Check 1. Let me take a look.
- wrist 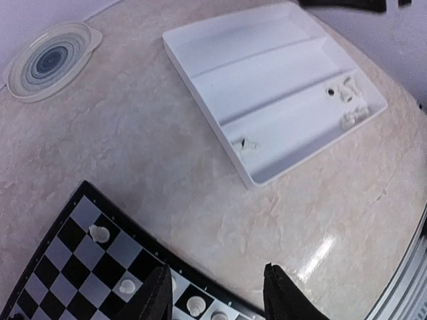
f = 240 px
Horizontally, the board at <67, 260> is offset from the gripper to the left.
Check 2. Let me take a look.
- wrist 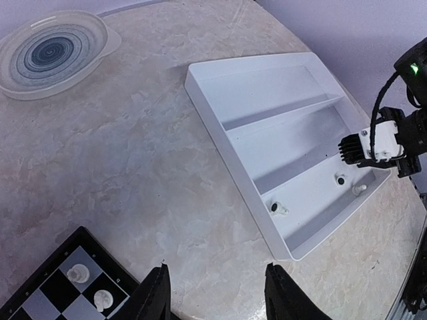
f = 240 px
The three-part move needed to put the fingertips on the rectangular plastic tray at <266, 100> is 8.1 cm to the right, 1.8 cm up and 28.8 cm forward.
